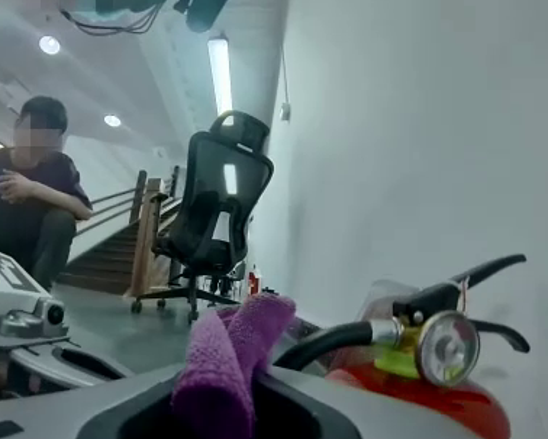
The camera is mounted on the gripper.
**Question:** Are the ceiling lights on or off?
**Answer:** On

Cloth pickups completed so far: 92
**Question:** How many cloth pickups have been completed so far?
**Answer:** 92 pickups

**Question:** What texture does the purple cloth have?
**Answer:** It has a soft, fuzzy texture like a towel.

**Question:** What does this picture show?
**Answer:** It shows a low view of an indoor space with a purple cloth held in a gripper, a red fire extinguisher, a black office chair, a staircase and a person on the left.

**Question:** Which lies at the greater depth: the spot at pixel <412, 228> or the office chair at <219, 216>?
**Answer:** The office chair at <219, 216>.

